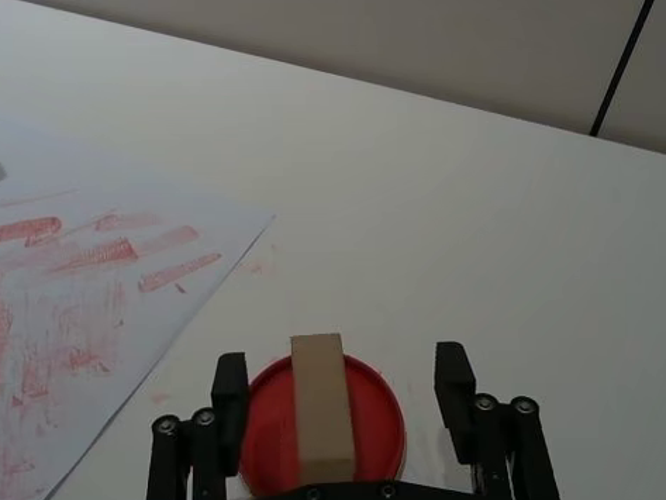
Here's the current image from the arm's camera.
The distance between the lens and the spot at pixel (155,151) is 33.1 centimeters.
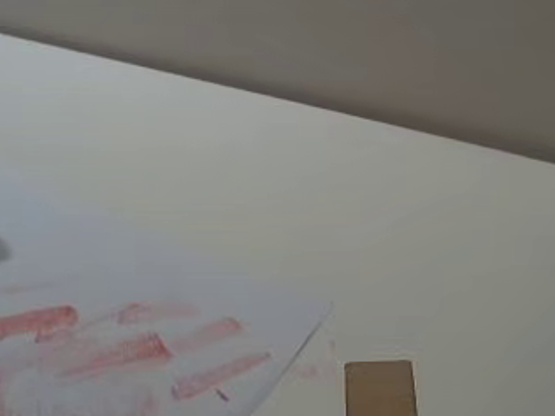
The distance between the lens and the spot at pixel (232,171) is 38.6 centimeters.
